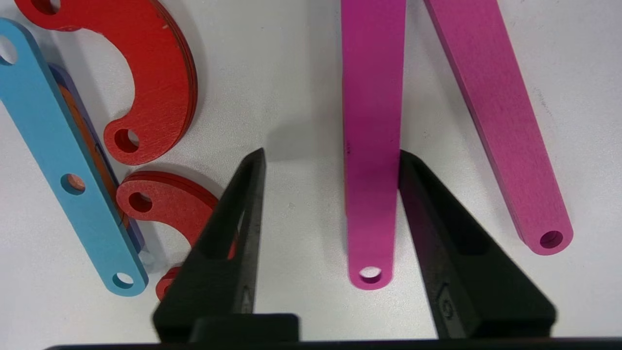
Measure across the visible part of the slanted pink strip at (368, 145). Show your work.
Actual size ≈ 1.9 cm
Edges: (343, 145), (400, 145)
Size in pixels = 400 − 343 = 57 px
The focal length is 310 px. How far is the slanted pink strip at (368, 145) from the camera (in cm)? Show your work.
Depth = focal length × actual size ÷ size in pixels = 310 × 1.9 ÷ 57 = 10.3 cm
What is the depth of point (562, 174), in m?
0.127
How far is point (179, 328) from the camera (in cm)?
6.1
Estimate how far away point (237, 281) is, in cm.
6.9
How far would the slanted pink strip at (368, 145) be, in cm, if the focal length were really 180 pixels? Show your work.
Depth = focal length × actual size ÷ size in pixels = 180 × 1.9 ÷ 57 = 6.0 cm
